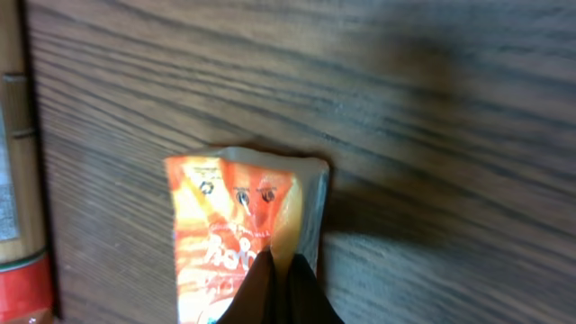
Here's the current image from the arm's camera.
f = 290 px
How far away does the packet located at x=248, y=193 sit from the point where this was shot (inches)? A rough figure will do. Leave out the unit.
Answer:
4
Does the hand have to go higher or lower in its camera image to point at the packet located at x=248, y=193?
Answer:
up
